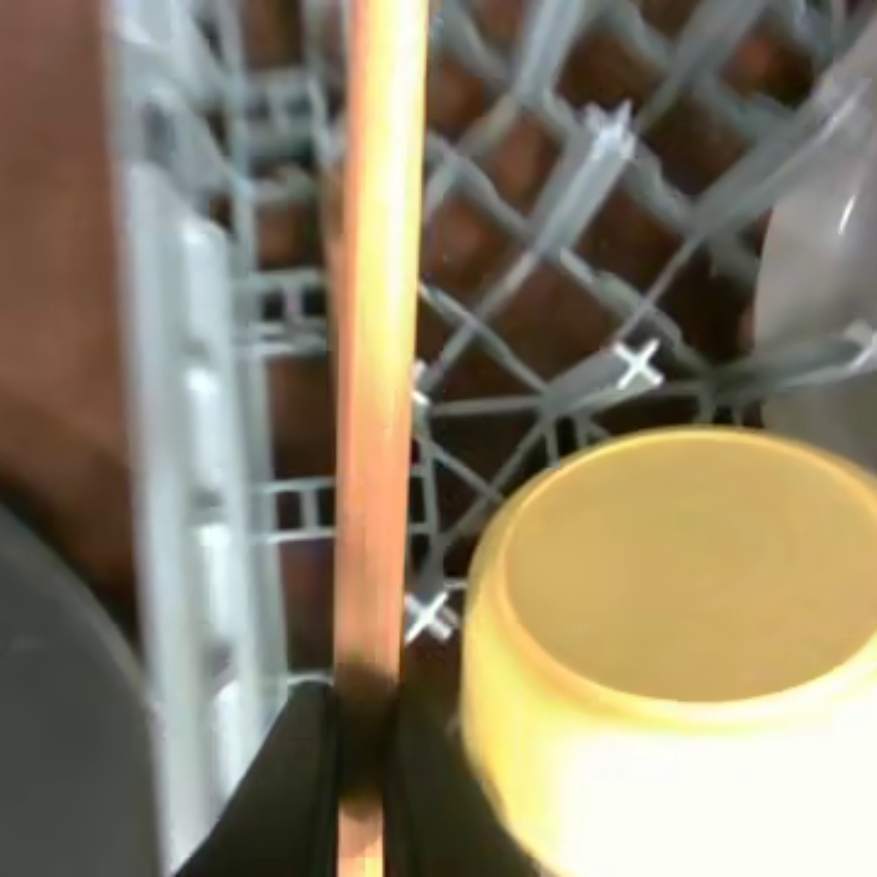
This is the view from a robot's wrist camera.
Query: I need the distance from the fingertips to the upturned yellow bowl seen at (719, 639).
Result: 9 cm
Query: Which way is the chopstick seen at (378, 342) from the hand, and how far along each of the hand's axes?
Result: 0 cm right, 5 cm up, 1 cm forward
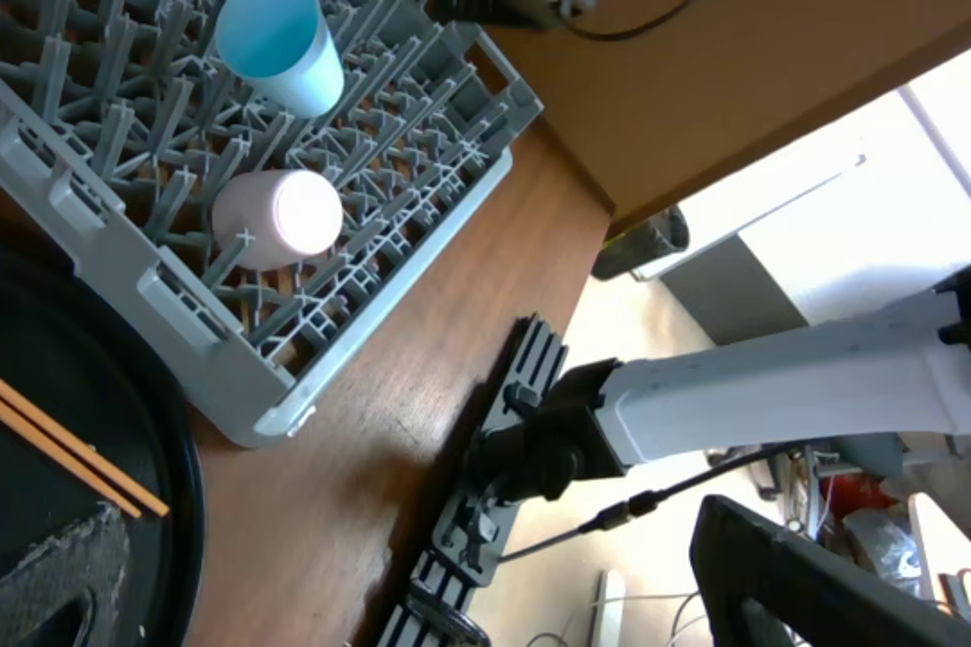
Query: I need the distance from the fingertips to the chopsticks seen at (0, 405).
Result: 34 cm
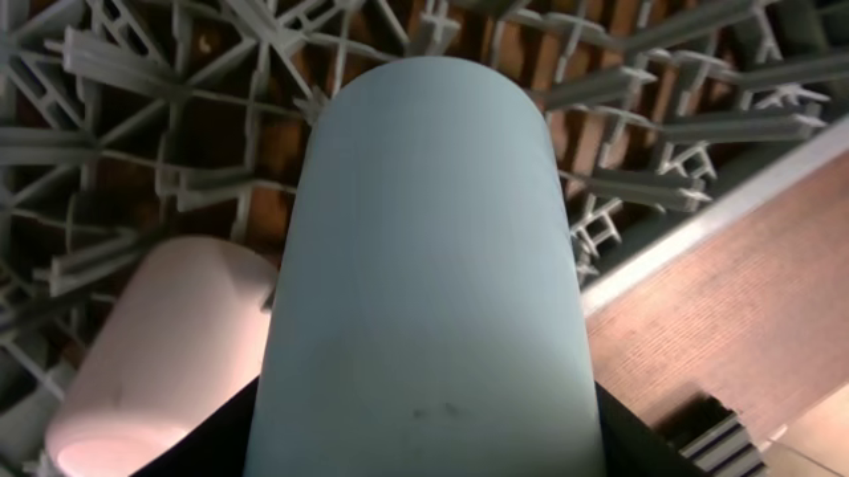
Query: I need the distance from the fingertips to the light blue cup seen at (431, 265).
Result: 4 cm
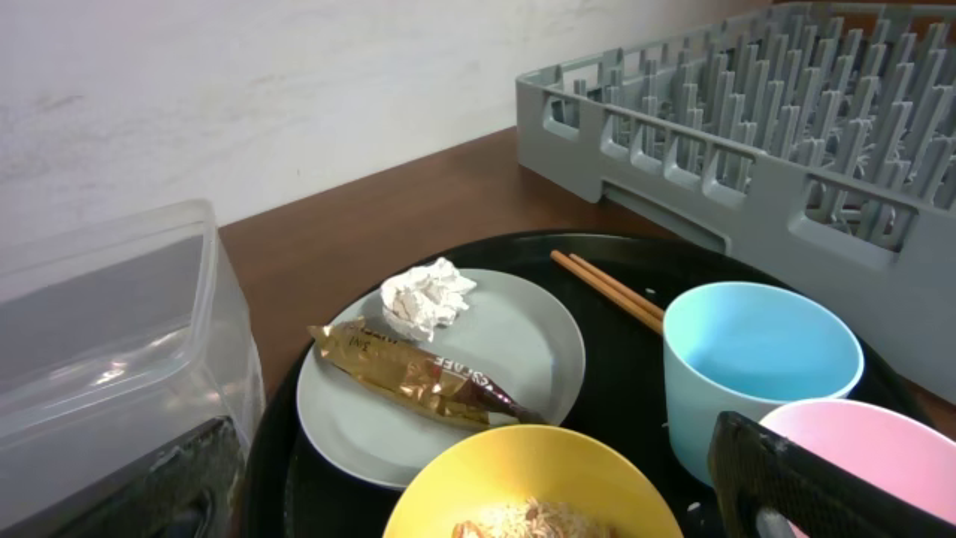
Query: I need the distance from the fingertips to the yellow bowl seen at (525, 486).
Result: 16 cm
